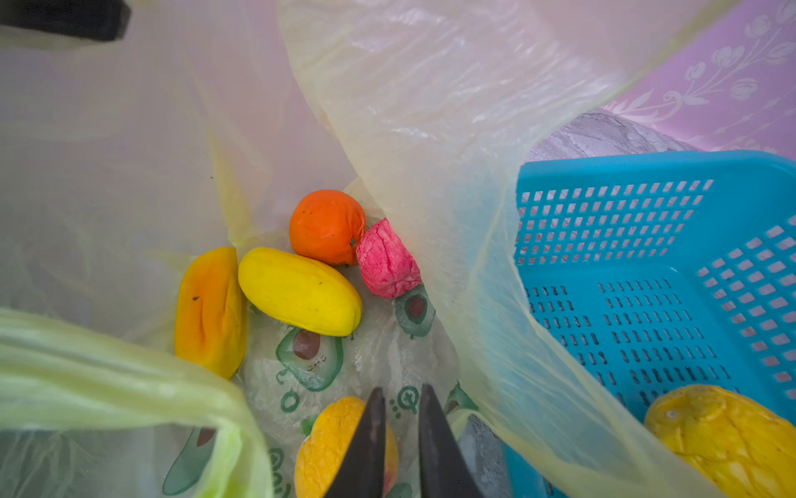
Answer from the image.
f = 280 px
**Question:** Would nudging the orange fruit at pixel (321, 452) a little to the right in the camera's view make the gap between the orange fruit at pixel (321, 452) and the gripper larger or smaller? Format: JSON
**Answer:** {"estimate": "smaller"}

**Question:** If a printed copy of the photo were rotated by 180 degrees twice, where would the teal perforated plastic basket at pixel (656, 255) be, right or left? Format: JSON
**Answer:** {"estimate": "right"}

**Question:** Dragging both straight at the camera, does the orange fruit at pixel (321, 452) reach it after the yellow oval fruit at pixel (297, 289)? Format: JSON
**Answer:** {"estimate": "no"}

